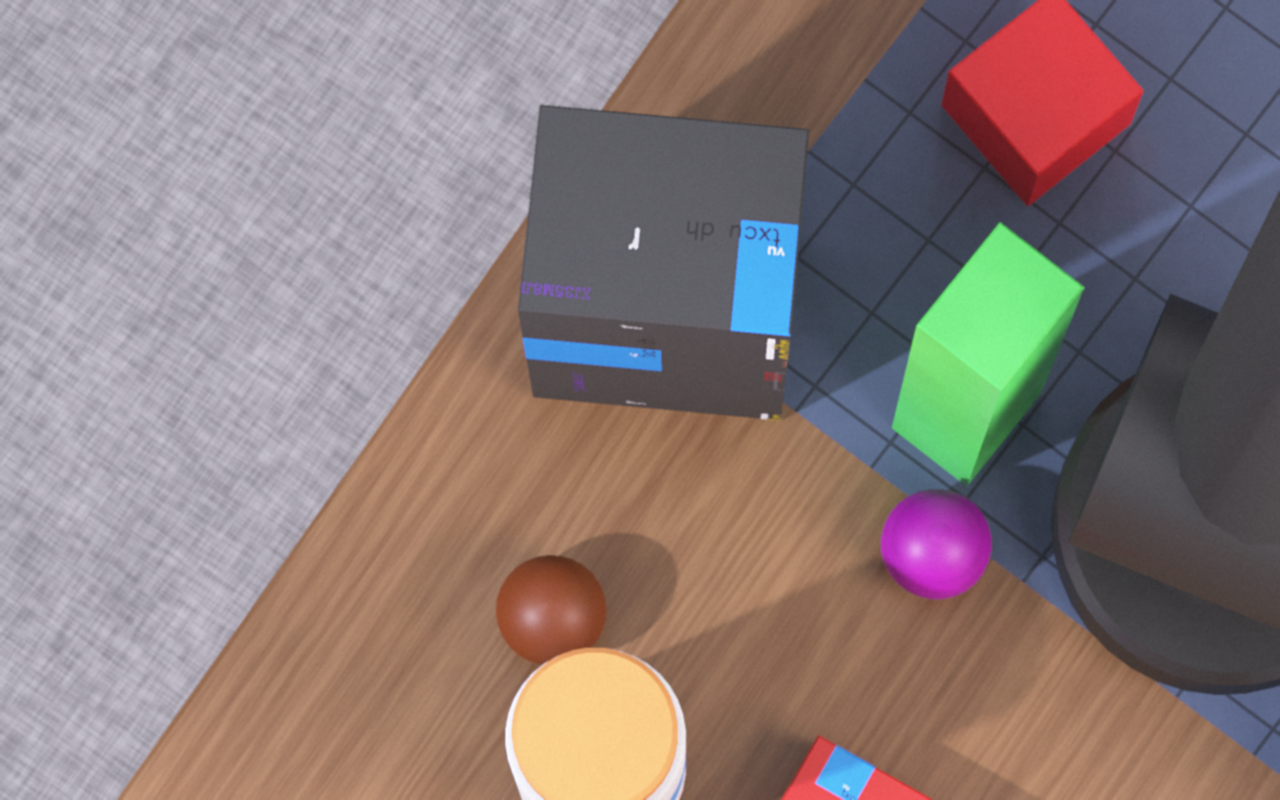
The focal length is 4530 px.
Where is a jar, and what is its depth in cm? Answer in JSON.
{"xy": [596, 730], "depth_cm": 151.9}
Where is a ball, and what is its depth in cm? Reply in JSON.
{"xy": [936, 544], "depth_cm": 161.2}
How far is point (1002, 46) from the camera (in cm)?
163.6
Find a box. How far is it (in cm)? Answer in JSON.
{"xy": [984, 353], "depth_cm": 147.7}
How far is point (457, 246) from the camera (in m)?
2.51
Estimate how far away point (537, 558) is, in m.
1.62
